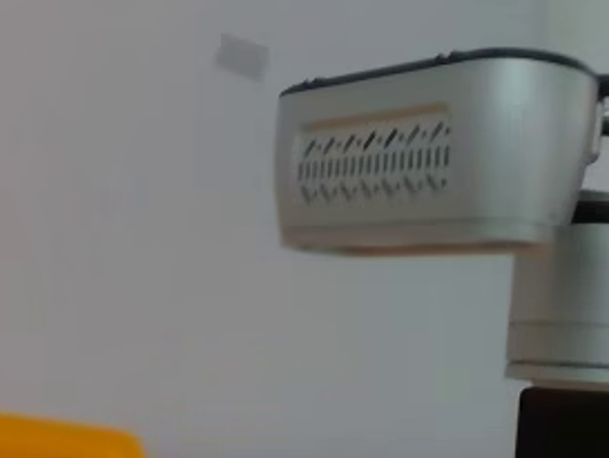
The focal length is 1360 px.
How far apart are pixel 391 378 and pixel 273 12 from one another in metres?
0.231

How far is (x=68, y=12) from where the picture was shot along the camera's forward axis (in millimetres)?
837

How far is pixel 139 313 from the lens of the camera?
84.7 centimetres

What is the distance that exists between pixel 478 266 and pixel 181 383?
0.647 feet

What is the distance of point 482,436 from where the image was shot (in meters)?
0.822

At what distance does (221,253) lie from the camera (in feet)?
2.743

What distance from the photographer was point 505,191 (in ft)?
1.030

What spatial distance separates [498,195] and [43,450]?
24.5 centimetres

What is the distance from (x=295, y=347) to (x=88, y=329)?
129 mm

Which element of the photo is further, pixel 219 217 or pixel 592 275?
pixel 219 217

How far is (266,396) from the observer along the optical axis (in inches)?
32.98

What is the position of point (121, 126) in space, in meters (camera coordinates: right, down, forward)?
(-0.110, -0.062, 0.839)

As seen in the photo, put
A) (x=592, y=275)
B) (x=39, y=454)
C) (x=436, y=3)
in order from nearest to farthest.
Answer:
(x=592, y=275) < (x=39, y=454) < (x=436, y=3)

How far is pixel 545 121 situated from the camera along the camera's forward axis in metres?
0.317

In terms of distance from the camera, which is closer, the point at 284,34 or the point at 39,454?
the point at 39,454

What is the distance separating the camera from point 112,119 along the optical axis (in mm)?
839

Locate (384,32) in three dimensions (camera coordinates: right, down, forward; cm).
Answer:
(4.8, -11.6, 81.0)

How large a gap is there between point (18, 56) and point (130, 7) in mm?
74

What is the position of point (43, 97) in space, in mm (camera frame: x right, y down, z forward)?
(-156, -79, 844)

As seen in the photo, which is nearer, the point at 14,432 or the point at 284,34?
the point at 14,432

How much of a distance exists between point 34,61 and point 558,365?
0.559m

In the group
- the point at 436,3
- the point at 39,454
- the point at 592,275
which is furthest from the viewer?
the point at 436,3

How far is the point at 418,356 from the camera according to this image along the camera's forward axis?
823 mm
